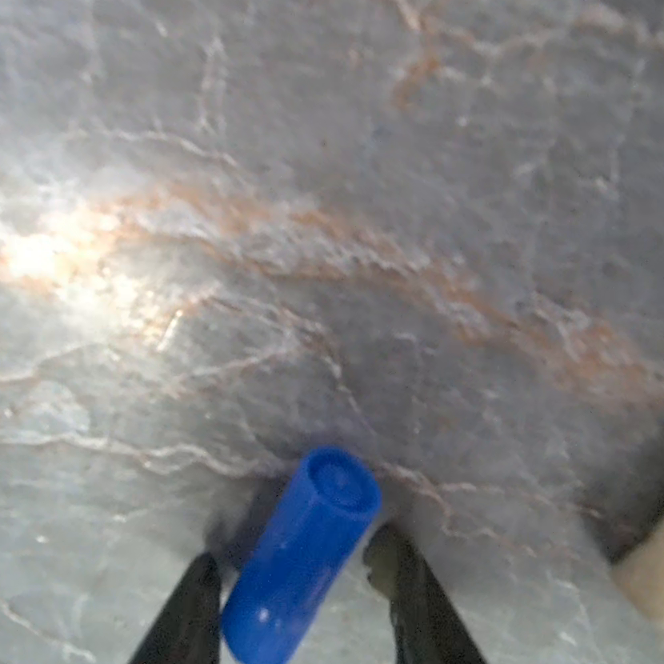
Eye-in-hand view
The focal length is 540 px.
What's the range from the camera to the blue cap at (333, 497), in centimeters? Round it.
8
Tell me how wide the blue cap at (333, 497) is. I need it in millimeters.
12
